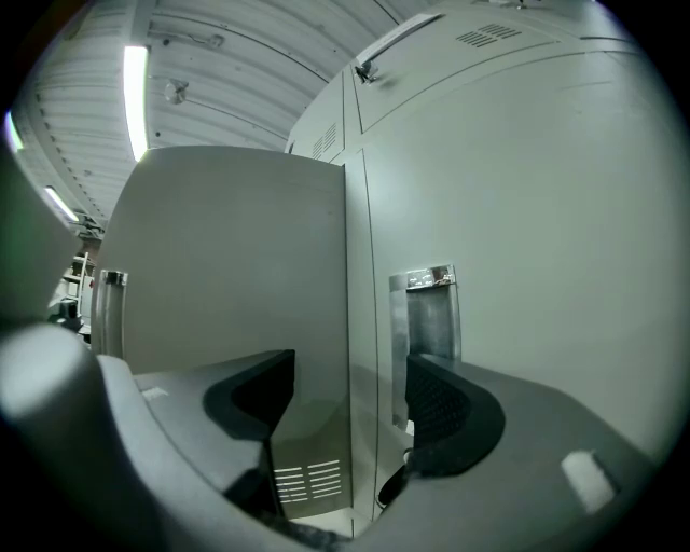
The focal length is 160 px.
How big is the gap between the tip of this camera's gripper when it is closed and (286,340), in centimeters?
4.5

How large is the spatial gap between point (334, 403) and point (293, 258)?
0.441 feet

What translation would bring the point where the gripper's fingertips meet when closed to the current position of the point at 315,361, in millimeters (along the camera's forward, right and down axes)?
(19, -20, 20)

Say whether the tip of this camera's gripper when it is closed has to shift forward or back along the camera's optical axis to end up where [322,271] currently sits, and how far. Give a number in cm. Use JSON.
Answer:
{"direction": "forward", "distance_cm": 3.8}

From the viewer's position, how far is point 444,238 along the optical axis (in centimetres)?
8.9

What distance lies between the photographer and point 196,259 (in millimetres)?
104

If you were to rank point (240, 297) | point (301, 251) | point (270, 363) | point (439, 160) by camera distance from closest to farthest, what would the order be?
point (270, 363) < point (439, 160) < point (240, 297) < point (301, 251)

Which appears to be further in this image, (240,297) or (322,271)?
(322,271)

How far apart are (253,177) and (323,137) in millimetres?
185

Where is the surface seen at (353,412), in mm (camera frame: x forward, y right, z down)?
(120, 4, 123)

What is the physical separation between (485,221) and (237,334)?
0.181 m

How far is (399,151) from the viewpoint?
11.9 centimetres

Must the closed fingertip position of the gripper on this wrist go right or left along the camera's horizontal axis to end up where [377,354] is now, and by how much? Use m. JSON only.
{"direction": "right", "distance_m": 0.029}

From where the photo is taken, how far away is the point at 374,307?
12.1cm

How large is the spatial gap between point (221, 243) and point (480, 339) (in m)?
0.190

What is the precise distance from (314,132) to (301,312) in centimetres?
36.9

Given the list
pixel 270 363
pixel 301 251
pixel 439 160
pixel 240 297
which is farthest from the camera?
pixel 301 251

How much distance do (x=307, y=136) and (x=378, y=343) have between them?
43.0 centimetres

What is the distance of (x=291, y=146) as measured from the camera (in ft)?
1.297

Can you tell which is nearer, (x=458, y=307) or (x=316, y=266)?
(x=458, y=307)

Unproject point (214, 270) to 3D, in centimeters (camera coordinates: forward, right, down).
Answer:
(10.9, -10.7, -0.3)

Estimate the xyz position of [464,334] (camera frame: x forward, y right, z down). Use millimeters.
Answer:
(75, 63, 33)

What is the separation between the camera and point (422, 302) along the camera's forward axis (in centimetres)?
9.5

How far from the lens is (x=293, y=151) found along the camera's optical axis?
35.9 cm

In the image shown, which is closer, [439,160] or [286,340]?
[439,160]

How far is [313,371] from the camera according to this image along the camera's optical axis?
12.3 centimetres

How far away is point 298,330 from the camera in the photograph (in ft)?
0.415
